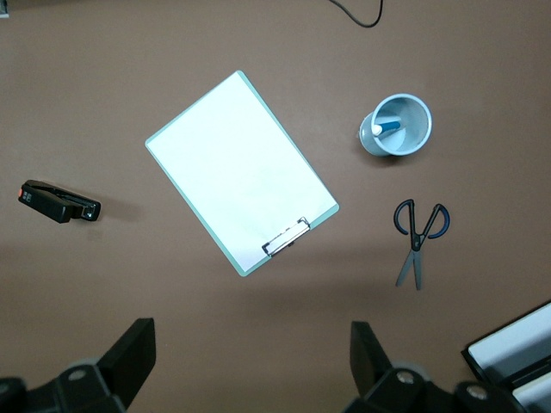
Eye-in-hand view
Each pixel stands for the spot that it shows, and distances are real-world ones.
<question>Between the spot at (x=424, y=55) and the spot at (x=131, y=228), what's the distance?</question>
<answer>61.3 centimetres</answer>
<question>How far away does the spot at (x=142, y=188) sit from the point where this was shot?</question>
<answer>61.8 centimetres</answer>
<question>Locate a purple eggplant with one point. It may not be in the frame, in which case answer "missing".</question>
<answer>missing</answer>
<question>Which is closer: the spot at (x=244, y=88), the blue marker at (x=387, y=128)? It may not be in the frame, in which case answer "missing".</question>
<answer>the blue marker at (x=387, y=128)</answer>
<question>Range to the clipboard at (x=242, y=171)? It may not be in the frame, in which case answer "missing".</question>
<answer>60.4 centimetres</answer>
